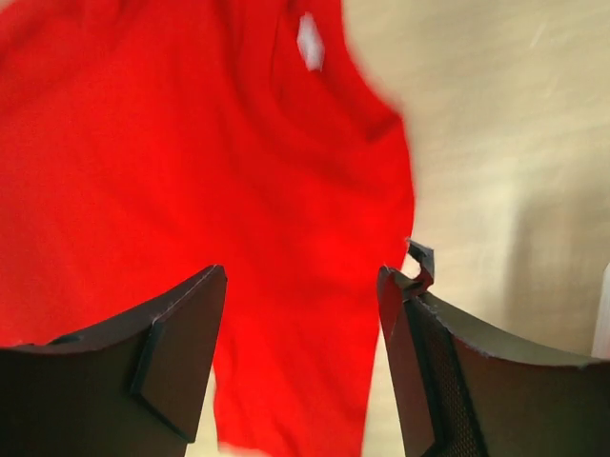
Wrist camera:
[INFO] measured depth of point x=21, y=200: 16.2in
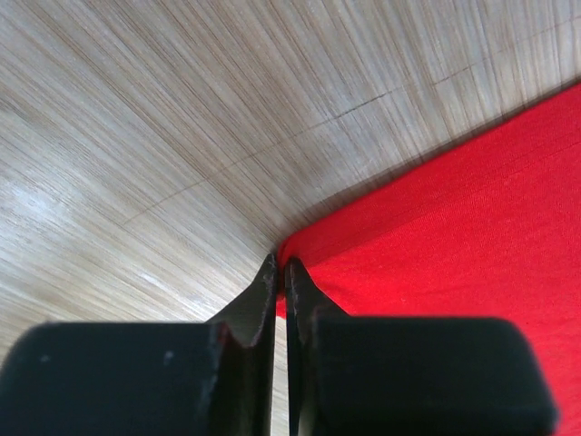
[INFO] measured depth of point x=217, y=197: 5.0in
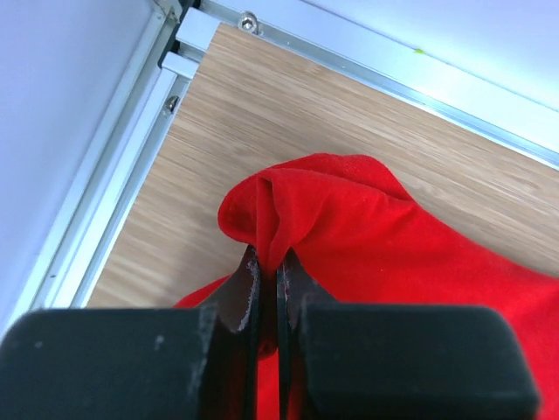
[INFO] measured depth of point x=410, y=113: 7.1in
